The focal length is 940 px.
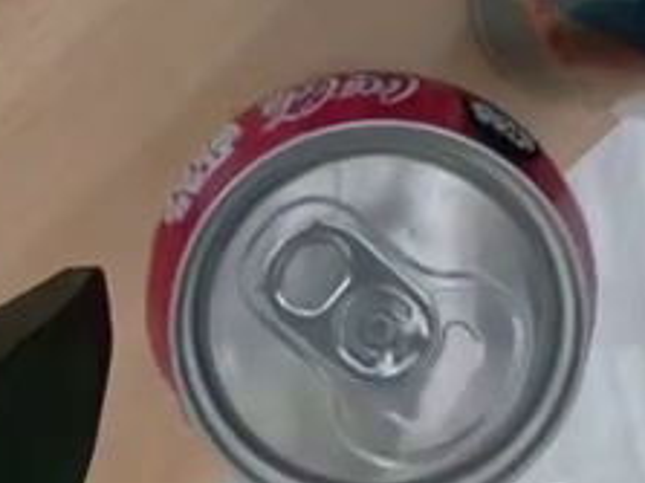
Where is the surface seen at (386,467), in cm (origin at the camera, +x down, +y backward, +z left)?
(2.9, -12.6, -0.8)

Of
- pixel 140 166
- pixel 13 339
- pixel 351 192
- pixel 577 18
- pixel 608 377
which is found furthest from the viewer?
pixel 608 377

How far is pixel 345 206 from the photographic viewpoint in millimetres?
121

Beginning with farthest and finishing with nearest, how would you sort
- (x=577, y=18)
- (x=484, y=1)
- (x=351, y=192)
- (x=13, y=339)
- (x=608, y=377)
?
(x=608, y=377)
(x=484, y=1)
(x=577, y=18)
(x=351, y=192)
(x=13, y=339)

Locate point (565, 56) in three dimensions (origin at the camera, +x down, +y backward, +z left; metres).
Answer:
(-0.033, -0.163, -0.043)

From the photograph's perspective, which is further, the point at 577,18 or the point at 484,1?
the point at 484,1

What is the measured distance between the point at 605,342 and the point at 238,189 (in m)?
0.205

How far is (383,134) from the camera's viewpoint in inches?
4.72

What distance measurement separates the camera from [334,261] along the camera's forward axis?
122 mm

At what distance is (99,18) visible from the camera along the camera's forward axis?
0.233 m

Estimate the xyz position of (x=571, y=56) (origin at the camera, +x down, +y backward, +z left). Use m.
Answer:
(-0.032, -0.159, -0.043)

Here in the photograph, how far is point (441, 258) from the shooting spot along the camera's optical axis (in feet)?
0.402

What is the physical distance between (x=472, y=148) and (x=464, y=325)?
23 millimetres

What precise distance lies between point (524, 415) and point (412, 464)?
0.016 meters

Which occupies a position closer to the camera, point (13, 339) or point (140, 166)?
point (13, 339)

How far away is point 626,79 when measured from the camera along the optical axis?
5.51 inches

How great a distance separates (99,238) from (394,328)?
5.45 inches

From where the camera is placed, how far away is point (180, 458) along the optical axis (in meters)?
0.257

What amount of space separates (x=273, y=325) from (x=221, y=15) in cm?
13.0

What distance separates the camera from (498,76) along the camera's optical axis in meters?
0.237

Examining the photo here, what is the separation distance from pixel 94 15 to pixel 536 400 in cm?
15.8

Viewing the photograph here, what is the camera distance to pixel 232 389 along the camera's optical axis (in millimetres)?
125

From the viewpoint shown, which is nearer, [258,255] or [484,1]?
[258,255]
